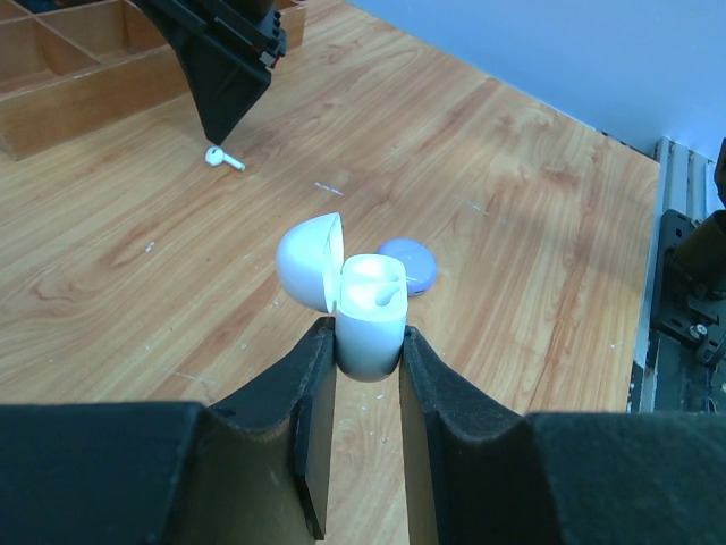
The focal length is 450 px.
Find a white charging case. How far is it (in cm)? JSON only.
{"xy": [361, 290], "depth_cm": 12.3}
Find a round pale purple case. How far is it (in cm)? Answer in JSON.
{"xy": [420, 261], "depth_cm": 33.9}
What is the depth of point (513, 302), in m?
0.365
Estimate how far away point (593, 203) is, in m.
0.490
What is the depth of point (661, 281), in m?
0.421
